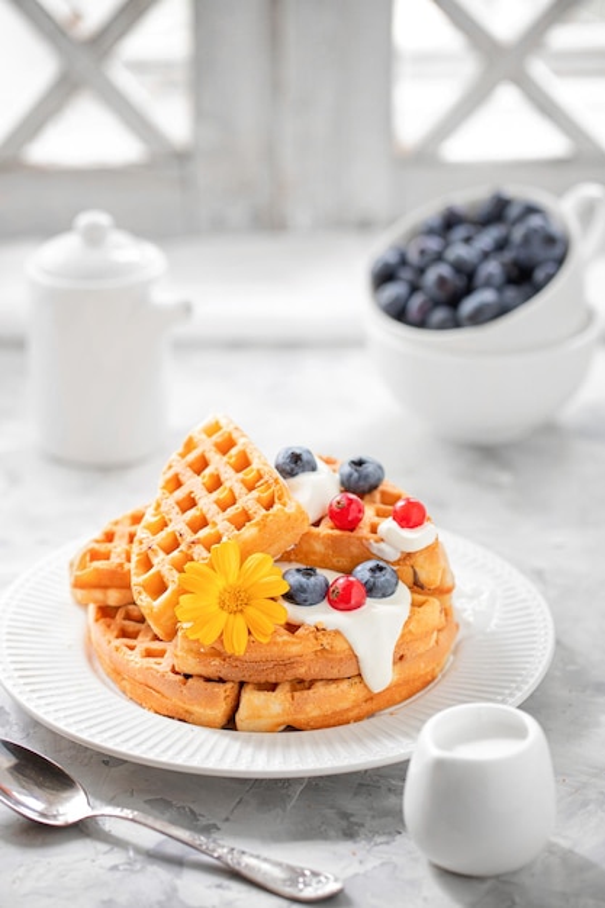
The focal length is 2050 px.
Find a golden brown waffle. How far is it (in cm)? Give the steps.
Location: (260, 698)
Edge pixels: (100, 666), (431, 681)
Span in the image = √((431 - 100)² + (681 - 666)²) = 331 px
Actual span ≈ 11.5 cm
Distance = focal length × actual span / span in the image = 2050 × 11.5 / 331 = 71.2 cm
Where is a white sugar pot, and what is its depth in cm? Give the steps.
Location: (97, 344)
Edge pixels: (97, 211), (100, 466)
Span in the image = √((100 - 97)² + (466 - 211)²) = 255 px
Actual span ≈ 11.5 cm
Distance = focal length × actual span / span in the image = 2050 × 11.5 / 255 = 92.5 cm
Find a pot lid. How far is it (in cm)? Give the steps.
Location: (97, 253)
Edge pixels: (38, 250), (163, 256)
Span in the image = √((163 - 38)² + (256 - 250)²) = 125 px
Actual span ≈ 5.5 cm
Distance = focal length × actual span / span in the image = 2050 × 5.5 / 125 = 90.2 cm
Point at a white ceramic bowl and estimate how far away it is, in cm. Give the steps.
Location: (480, 383)
Edge pixels: (385, 380), (579, 386)
Span in the image = √((579 - 385)² + (386 - 380)²) = 194 px
Actual span ≈ 8.8 cm
Distance = focal length × actual span / span in the image = 2050 × 8.8 / 194 = 93.0 cm
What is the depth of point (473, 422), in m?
0.934
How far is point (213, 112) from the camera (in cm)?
113.9
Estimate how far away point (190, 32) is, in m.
1.116
